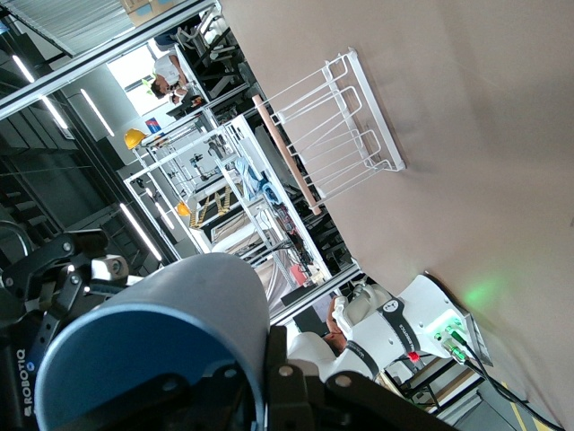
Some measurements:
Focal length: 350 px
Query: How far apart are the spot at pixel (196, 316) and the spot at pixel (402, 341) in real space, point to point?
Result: approx. 79.7 centimeters
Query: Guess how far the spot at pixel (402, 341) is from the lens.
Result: approx. 80.7 centimeters
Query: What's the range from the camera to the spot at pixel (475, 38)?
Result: approx. 36.2 centimeters
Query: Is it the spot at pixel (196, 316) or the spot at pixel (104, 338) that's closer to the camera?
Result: the spot at pixel (196, 316)
